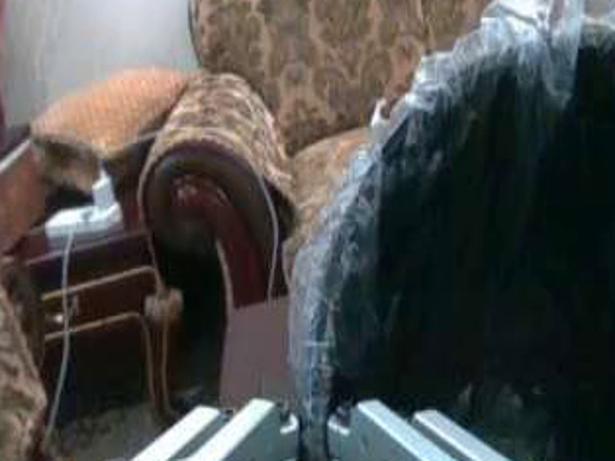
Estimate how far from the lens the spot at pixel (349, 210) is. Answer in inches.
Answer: Close to 8.6 inches.
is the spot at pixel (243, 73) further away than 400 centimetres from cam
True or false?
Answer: false
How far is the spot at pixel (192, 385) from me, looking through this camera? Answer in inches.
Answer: Maybe 68.9 inches.
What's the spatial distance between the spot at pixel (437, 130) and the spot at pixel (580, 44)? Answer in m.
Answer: The distance is about 0.057 metres.
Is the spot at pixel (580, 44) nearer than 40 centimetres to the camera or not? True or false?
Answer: true
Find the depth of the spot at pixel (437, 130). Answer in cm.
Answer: It's 23.2 centimetres away.
